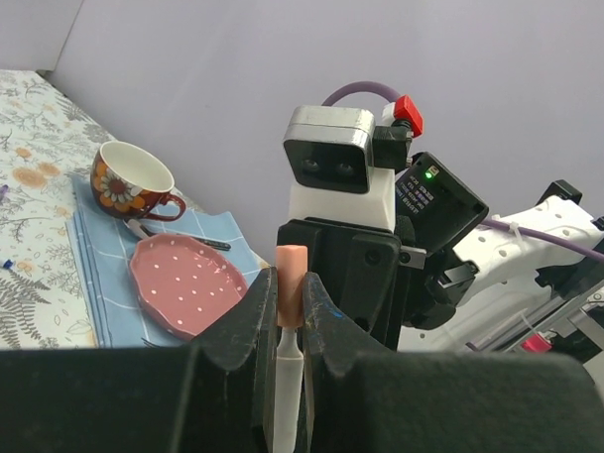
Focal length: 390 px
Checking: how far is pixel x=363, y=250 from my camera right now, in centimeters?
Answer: 18.4 cm
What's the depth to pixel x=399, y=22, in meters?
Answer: 0.645 m
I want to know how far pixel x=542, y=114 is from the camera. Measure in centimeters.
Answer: 65.1 cm
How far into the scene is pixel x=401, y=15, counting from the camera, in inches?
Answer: 25.3 in
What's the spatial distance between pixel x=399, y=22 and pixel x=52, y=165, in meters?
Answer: 0.589 m
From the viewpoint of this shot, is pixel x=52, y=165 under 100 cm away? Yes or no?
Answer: Yes
